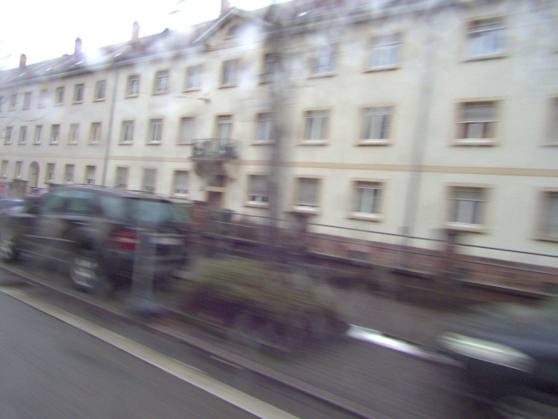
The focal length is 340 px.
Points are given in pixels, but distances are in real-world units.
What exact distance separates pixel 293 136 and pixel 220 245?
5.84m

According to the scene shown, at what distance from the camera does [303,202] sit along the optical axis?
15964 millimetres

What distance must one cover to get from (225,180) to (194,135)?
305 centimetres

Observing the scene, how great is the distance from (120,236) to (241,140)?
42.6 feet

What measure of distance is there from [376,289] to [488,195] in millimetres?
7149

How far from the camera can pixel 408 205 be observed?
13614mm

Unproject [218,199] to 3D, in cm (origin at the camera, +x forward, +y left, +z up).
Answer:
(1862, 327, 53)

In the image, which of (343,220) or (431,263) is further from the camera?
(343,220)

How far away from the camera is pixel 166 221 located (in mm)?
6213

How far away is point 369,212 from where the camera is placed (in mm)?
14837

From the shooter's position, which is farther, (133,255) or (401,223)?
(401,223)

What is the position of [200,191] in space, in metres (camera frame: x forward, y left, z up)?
(18.91, 4.35, 0.97)

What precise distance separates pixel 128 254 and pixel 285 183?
274 centimetres

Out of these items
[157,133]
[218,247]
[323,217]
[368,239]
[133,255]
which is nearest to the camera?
[133,255]

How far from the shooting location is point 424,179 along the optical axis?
13389 mm

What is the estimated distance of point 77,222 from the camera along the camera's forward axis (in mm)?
5741

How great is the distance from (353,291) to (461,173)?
754 centimetres

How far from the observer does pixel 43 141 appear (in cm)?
2771

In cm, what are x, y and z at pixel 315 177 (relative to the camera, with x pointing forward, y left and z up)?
(1559, -165, 136)

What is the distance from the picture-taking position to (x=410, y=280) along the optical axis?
7.70 meters

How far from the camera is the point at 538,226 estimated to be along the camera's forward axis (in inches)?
457

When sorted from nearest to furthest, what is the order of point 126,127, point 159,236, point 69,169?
point 159,236, point 126,127, point 69,169

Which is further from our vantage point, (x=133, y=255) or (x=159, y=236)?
(x=159, y=236)
